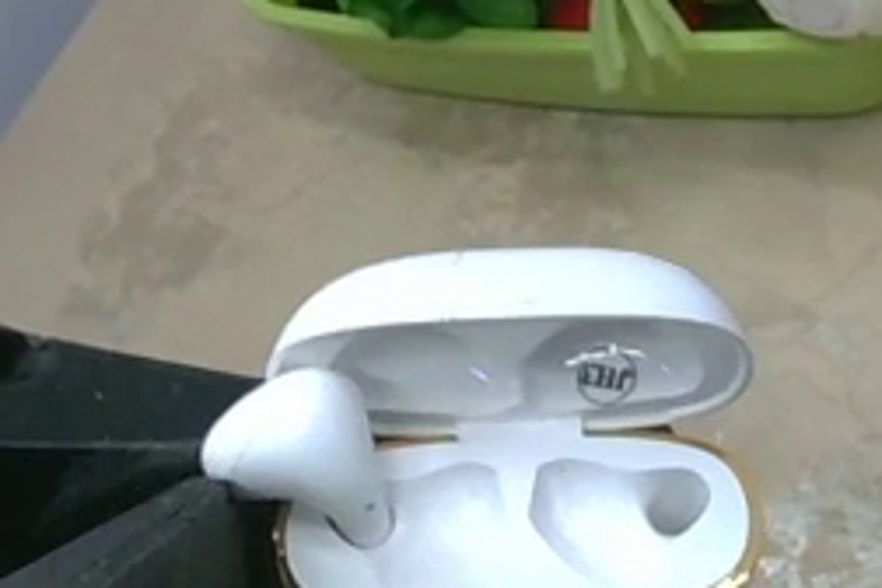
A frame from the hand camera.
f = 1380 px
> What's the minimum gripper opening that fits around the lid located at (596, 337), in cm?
Around 1.9cm across.
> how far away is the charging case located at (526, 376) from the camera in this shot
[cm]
15.2cm from the camera.
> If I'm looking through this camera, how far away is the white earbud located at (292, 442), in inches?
Its depth is about 5.6in.
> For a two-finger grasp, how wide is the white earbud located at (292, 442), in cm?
Approximately 1.7cm.
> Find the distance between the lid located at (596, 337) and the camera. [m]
0.149m.
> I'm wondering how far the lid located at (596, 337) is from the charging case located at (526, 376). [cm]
Estimated: 1.0cm.
